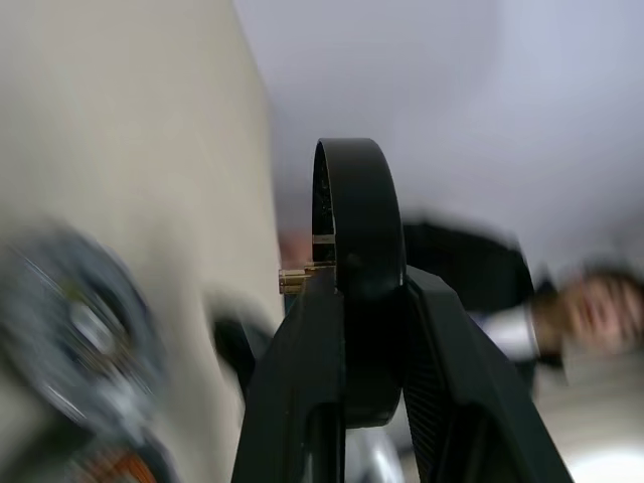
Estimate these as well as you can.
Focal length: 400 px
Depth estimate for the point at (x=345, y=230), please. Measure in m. Estimated at 0.082 m.
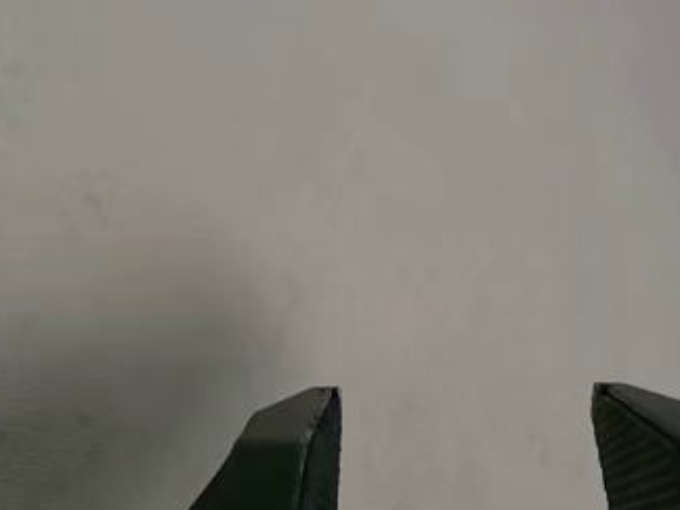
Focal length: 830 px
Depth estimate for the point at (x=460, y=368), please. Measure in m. Estimated at 0.209 m.
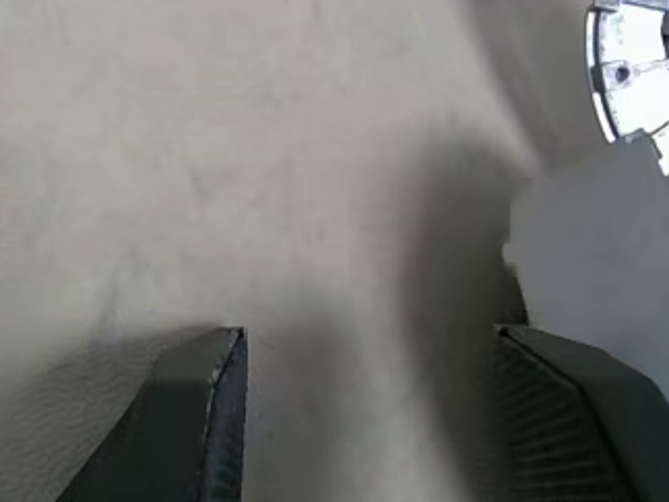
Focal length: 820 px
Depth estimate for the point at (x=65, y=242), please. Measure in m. Estimated at 0.106 m.
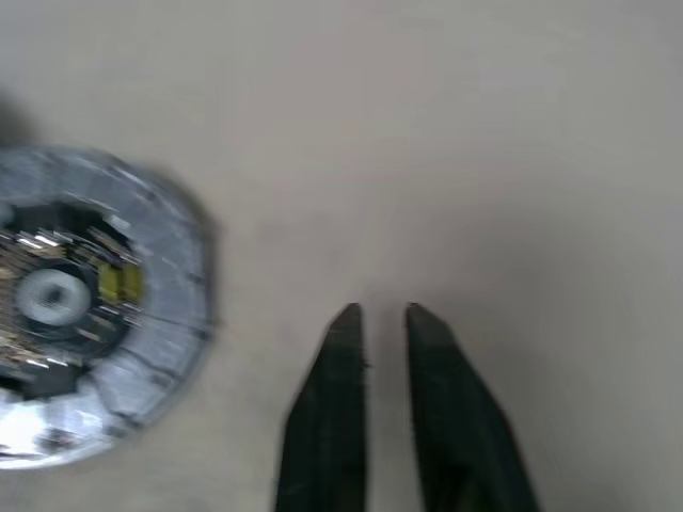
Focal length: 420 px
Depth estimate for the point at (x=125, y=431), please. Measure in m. Estimated at 0.118 m.
